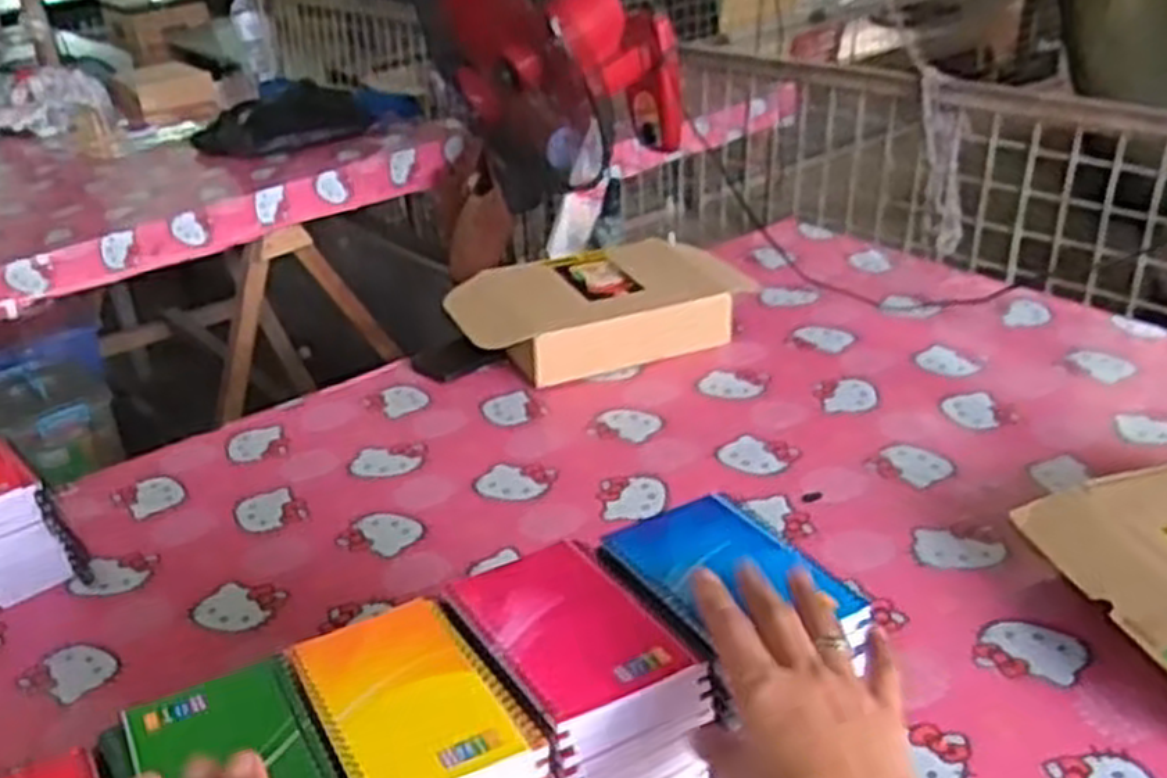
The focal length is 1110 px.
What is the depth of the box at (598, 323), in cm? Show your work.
Endpoints: (466, 339), (754, 283)
Physical size ≈ 37.5 cm
Apparent size = √((754 − 466)² + (339 − 283)²) = 293 px
Depth = focal length × physical size ÷ apparent size = 1110 × 37.5 ÷ 293 = 142.1 cm
